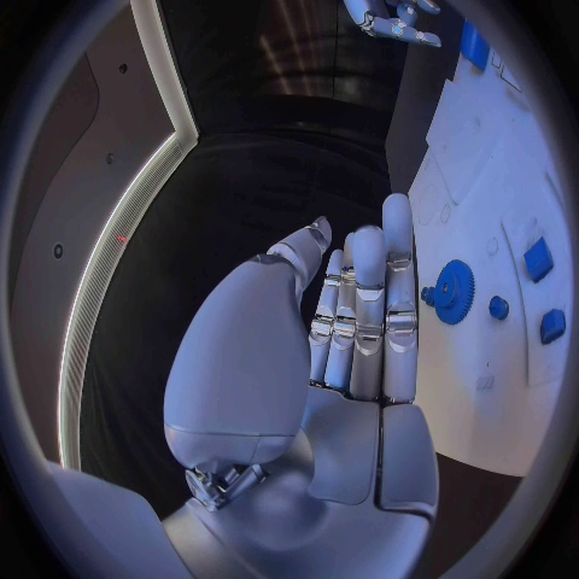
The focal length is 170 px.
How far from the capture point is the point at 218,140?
107.4 centimetres

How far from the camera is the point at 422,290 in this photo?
188mm

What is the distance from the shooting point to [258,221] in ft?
2.59

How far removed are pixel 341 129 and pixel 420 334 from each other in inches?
45.12

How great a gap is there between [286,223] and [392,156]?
52.1 centimetres

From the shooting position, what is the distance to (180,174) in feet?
3.25

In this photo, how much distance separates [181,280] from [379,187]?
3.823ft

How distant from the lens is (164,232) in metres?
0.82

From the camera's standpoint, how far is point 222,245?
0.76 m

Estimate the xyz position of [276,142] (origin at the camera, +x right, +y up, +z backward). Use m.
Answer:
(-0.102, 0.830, -0.973)

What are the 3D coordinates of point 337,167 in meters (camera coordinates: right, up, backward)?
(0.277, 0.601, -0.867)

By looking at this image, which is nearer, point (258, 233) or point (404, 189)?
point (404, 189)

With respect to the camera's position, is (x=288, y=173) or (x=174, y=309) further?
(x=288, y=173)

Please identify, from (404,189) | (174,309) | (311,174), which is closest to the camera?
(404,189)

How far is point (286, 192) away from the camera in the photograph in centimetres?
83.3

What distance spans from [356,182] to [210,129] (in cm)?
129.4

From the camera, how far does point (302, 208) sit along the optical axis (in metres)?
0.80
